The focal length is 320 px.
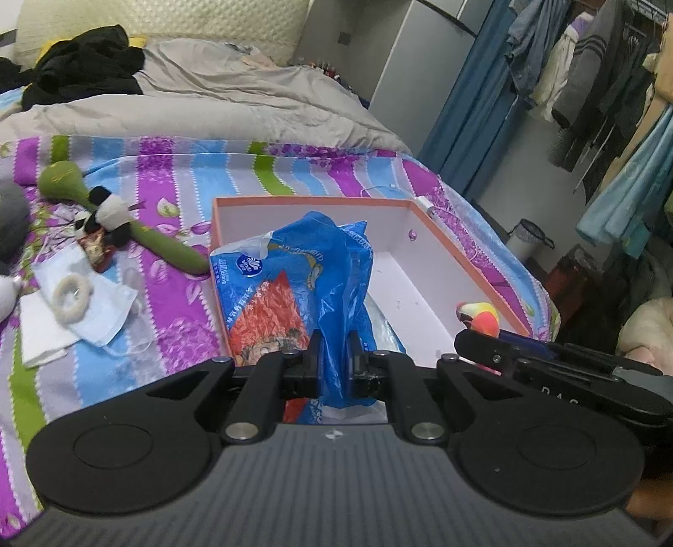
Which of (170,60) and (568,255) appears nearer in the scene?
(170,60)

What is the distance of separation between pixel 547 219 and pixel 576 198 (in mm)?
289

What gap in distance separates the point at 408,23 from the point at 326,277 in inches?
80.16

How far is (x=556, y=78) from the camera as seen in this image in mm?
1063

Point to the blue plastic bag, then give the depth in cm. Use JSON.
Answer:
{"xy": [303, 290], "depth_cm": 16.1}

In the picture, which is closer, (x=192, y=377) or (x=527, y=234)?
(x=192, y=377)

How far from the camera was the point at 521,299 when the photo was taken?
0.606 meters

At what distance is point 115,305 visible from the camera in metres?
0.330

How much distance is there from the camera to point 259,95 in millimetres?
879

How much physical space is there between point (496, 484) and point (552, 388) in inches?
4.06

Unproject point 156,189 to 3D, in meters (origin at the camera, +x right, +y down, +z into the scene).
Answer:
(-0.342, -0.144, 0.519)

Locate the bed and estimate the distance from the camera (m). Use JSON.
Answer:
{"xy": [177, 168], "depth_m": 0.577}

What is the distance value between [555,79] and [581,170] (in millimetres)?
767

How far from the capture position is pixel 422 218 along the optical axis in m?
0.520

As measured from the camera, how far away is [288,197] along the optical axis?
0.436 meters

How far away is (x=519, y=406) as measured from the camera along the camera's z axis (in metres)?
0.061

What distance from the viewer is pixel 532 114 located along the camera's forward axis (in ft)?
5.489

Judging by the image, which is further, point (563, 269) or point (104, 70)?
point (563, 269)

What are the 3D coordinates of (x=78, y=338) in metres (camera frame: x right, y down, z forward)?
(-0.317, 0.089, 0.285)

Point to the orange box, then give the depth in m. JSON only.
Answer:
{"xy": [474, 273], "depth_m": 0.432}
